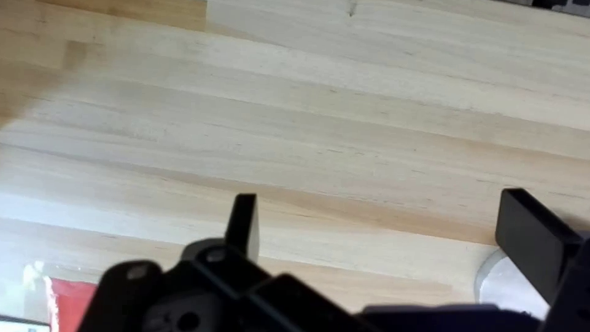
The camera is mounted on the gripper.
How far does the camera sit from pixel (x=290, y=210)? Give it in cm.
56.6cm

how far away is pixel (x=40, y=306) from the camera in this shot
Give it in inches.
24.2in

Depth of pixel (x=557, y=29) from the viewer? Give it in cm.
49.0cm

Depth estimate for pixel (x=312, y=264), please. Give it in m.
0.592m

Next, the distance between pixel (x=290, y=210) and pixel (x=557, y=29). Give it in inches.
14.3in

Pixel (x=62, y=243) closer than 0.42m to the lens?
nope

